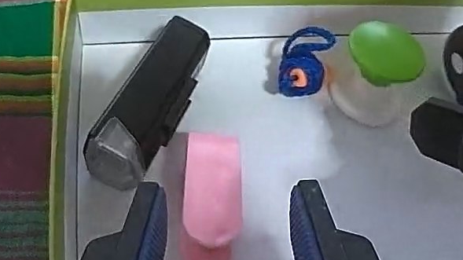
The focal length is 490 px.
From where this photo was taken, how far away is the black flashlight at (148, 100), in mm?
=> Approximately 160 millimetres.
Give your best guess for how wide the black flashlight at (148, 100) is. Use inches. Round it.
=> Approximately 1 inch.
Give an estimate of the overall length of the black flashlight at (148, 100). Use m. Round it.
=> Estimated 0.07 metres.
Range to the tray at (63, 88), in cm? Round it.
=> The camera is 16 centimetres from the tray at (63, 88).
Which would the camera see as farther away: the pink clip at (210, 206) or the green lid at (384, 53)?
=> Looks like the green lid.
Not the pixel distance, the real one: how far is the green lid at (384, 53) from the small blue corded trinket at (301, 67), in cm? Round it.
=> Best guess: 3 centimetres.
